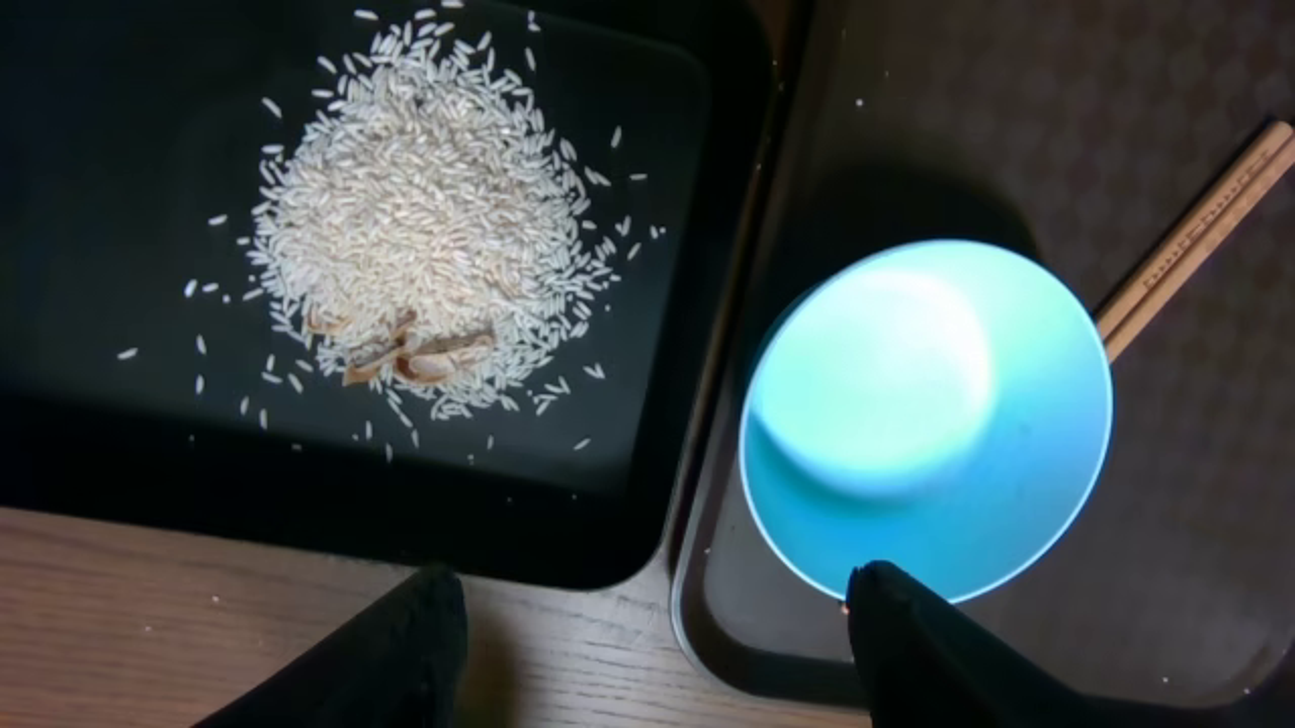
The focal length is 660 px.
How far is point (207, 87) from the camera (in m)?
0.205
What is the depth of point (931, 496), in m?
0.253
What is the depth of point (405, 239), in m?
0.214
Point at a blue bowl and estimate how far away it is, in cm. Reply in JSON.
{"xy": [923, 435], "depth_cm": 25.2}
